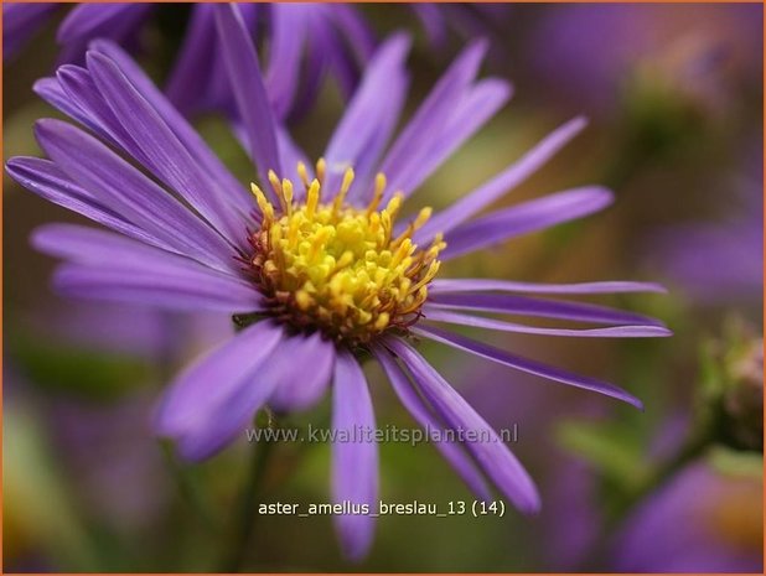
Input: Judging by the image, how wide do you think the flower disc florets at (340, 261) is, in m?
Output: 0.011
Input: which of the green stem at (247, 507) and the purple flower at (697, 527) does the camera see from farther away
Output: purple flower
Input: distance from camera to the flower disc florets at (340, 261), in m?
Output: 0.096
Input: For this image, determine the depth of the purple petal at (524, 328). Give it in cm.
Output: 9.2
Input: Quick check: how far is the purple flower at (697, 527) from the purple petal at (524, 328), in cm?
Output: 5.4
